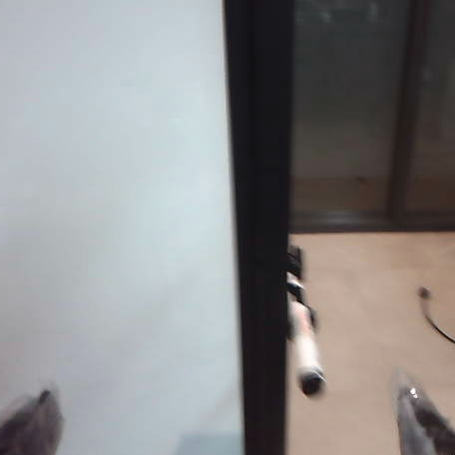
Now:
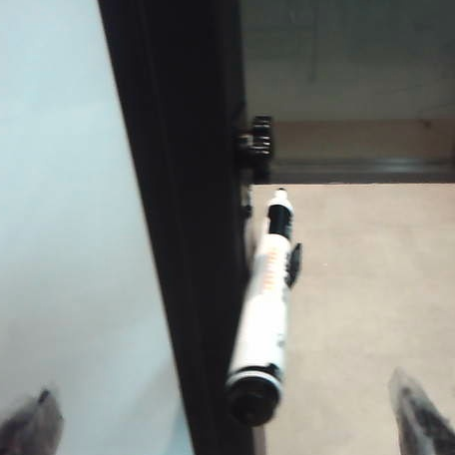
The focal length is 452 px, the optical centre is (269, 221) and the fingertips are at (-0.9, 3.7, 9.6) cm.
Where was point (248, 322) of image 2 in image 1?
[299, 349]
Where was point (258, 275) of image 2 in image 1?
[296, 325]
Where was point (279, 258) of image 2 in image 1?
[305, 316]
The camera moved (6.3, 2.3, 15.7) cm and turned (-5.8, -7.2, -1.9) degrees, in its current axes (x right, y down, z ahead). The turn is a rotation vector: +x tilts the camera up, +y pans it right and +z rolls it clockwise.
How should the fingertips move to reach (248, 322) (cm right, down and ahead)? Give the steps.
Same point in image 1: (299, 349)
Lens distortion: small
Without the rotation = (299, 349) rotated by (5.8, 7.2, 1.9) degrees = (352, 304)
Shift in x = 352 - 248 = 104 px
Pixels from centre = 352 - 269 = 83 px
Depth = (focal length · move right - pixels from centre · move ahead) / shift = (452 · 6.3 - 83 · 15.7) / 104 = (2847.6 - 1303.1) / 104 = 1544.5 / 104 = 14.9 cm
Right of the camera = (x - centre x) · depth / focal length = (248 - 269) · 14.9 / 452 = -0.7 cm
Down from the camera = (y - centre y) · depth / focal length = (322 - 221) · 14.9 / 452 = 3.3 cm
Offset = (right, down, depth) - fingertips = (-0.7, 3.3, 14.9) - (-0.9, 3.7, 9.6) = (0.2, -0.4, 5.3) cm
Between the fingers? no
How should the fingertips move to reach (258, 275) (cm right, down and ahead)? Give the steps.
Same point in image 1: (296, 325)
Lens distortion: small
Without the rotation = (296, 325) rotated by (5.8, 7.2, 1.9) degrees = (350, 281)
Shift in x = 350 - 258 = 92 px
Pixels from centre = 350 - 269 = 81 px
Depth = (focal length · move right - pixels from centre · move ahead) / shift = (452 · 6.3 - 81 · 15.7) / 92 = (2847.6 - 1271.7) / 92 = 1575.9 / 92 = 17.1 cm
Right of the camera = (x - centre x) · depth / focal length = (258 - 269) · 17.1 / 452 = -0.4 cm
Down from the camera = (y - centre y) · depth / focal length = (275 - 221) · 17.1 / 452 = 2.0 cm
Offset = (right, down, depth) - fingertips = (-0.4, 2.0, 17.1) - (-0.9, 3.7, 9.6) = (0.5, -1.7, 7.5) cm
Between the fingers? no
